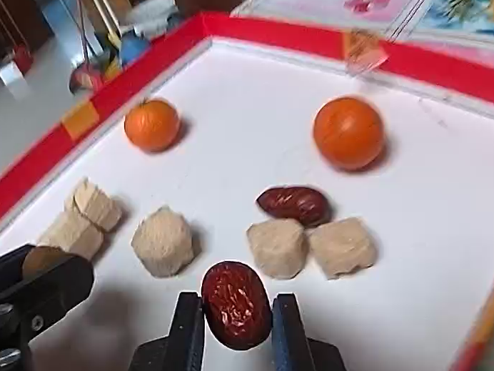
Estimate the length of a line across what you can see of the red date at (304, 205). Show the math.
Actual size ~ 3.2 cm
Opposite edges: (261, 193), (332, 214)
Apparent size = sqrt((332 - 261)**2 + (214 - 193)**2) = 74 px
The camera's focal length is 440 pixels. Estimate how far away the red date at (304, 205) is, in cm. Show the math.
Distance from the camera = focal length * actual size / apparent size = 440 * 3.2 / 74 = 19.0 cm
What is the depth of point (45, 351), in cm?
18.5
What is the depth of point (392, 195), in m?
0.19
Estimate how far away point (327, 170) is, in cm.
20.9
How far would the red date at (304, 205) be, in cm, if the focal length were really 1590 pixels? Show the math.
Distance from the camera = focal length * actual size / apparent size = 1590 * 3.2 / 74 = 68.8 cm
